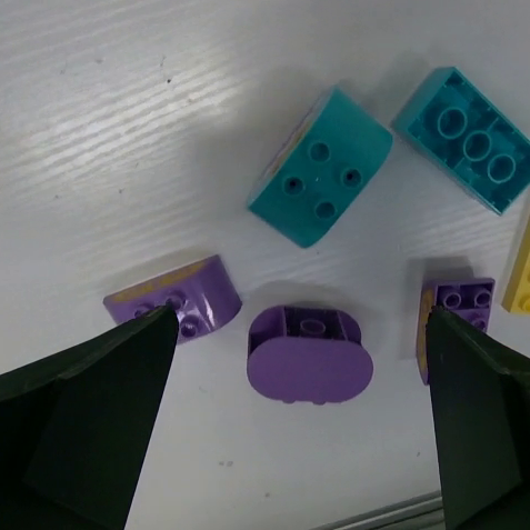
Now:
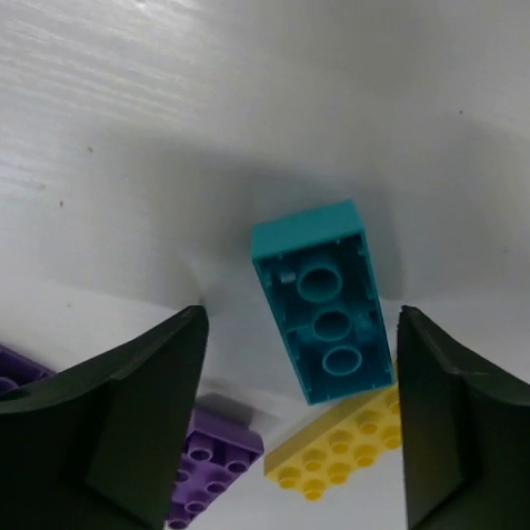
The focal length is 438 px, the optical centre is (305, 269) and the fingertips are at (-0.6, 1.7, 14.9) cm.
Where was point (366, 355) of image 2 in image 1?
[514, 154]
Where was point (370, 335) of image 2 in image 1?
[507, 138]
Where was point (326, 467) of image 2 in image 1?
out of view
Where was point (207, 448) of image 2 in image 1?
[455, 292]
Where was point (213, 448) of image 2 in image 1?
[460, 291]
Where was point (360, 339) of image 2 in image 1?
[503, 145]
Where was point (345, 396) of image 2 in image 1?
[520, 194]
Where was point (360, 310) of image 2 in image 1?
[489, 124]
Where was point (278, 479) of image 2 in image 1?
[521, 307]
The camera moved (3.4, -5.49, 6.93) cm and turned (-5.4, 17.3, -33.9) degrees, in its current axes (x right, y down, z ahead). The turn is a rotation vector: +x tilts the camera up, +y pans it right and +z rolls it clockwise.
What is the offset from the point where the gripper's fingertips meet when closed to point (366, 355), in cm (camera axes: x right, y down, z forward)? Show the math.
In image 1: (514, 154)
Lens distortion: small
With the camera's turn undone = (514, 154) rotated by (5.4, -17.3, 33.9) degrees = (413, 215)
Parallax in y = 215 − 355 = -140 px
Pixels from centre = 215 − 269 = -54 px
Depth = (focal length × move down − pixels from centre × move ahead) / parallax = (438 × (-5.49) − (-54) × 6.93) / (-140) = (-2404.62 − (-374.22)) / (-140) = -2030.4 / (-140) = 14.5 cm
Right of the camera = (x − centre x) × depth / focal length = (366 − 305) × 14.5 / 438 = 2.0 cm
Down from the camera = (y − centre y) × depth / focal length = (355 − 269) × 14.5 / 438 = 2.8 cm
Offset = (right, down, depth) − fingertips = (2.0, 2.8, 14.5) − (-0.6, 1.7, 14.9) = (2.6, 1.1, -0.4) cm
Would closing now pinch that exact spot? maybe
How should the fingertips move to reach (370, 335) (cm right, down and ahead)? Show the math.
In image 1: (507, 138)
Lens distortion: small
With the camera's turn undone = (507, 138) rotated by (5.4, -17.3, 33.9) degrees = (417, 199)
Parallax in y = 199 − 335 = -136 px
Pixels from centre = 199 − 269 = -70 px
Depth = (focal length × move down − pixels from centre × move ahead) / parallax = (438 × (-5.49) − (-70) × 6.93) / (-136) = (-2404.62 − (-485.1)) / (-136) = -1919.52 / (-136) = 14.1 cm
Right of the camera = (x − centre x) × depth / focal length = (370 − 305) × 14.1 / 438 = 2.1 cm
Down from the camera = (y − centre y) × depth / focal length = (335 − 269) × 14.1 / 438 = 2.1 cm
Offset = (right, down, depth) − fingertips = (2.1, 2.1, 14.1) − (-0.6, 1.7, 14.9) = (2.7, 0.4, -0.8) cm
Would closing now pinch that exact spot? maybe
